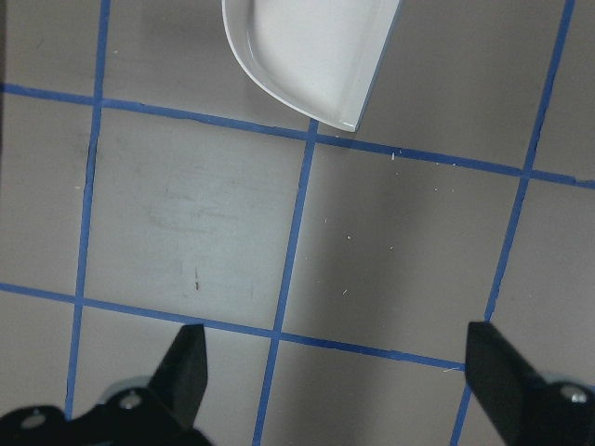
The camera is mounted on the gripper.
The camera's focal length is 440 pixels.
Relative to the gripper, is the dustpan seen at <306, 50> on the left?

Yes

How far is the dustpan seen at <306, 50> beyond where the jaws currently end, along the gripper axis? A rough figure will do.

About 0.34 meters

